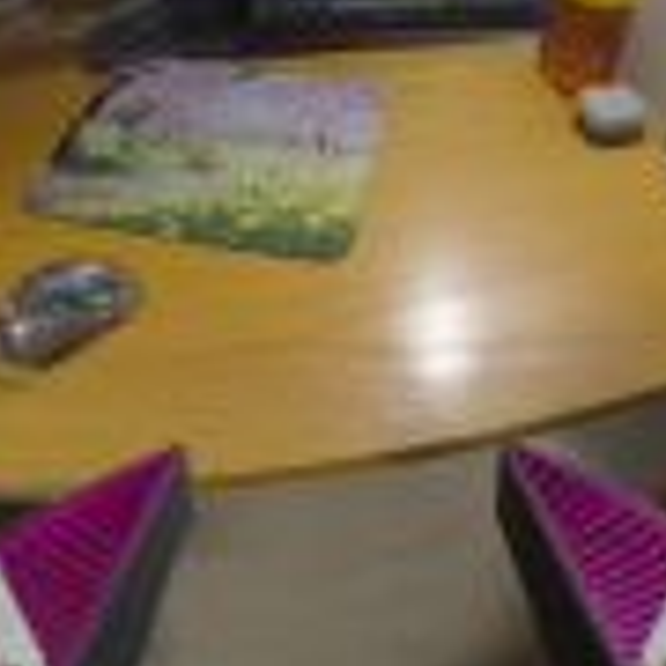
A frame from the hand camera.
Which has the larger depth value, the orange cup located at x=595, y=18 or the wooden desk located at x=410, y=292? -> the orange cup
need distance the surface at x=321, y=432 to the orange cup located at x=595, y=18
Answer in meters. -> 0.433m
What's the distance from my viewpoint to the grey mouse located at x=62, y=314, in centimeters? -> 37.5cm
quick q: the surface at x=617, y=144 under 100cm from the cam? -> yes
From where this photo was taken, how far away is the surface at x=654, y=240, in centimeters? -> 45.6cm
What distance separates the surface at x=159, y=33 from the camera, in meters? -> 0.593m
